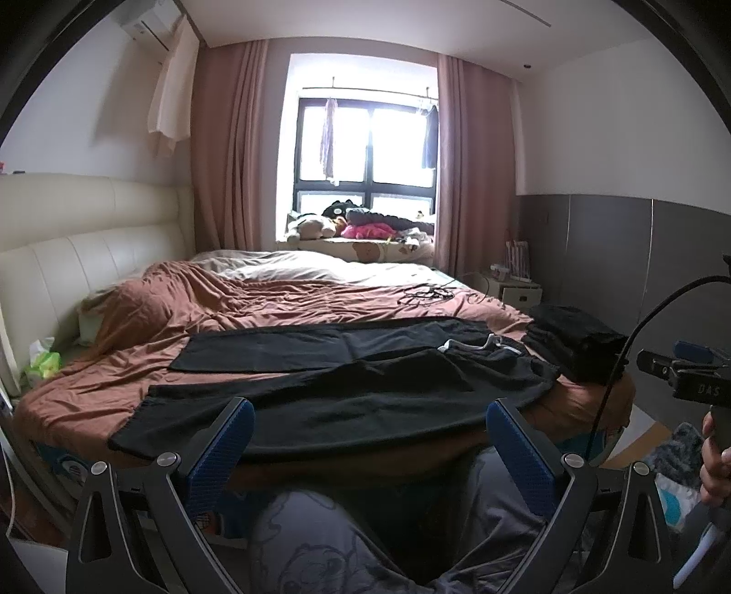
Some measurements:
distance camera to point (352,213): 2.19 metres
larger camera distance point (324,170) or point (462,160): point (324,170)
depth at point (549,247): 1.73 metres
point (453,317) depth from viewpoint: 0.93 metres
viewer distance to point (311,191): 2.67 metres
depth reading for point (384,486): 0.38 metres
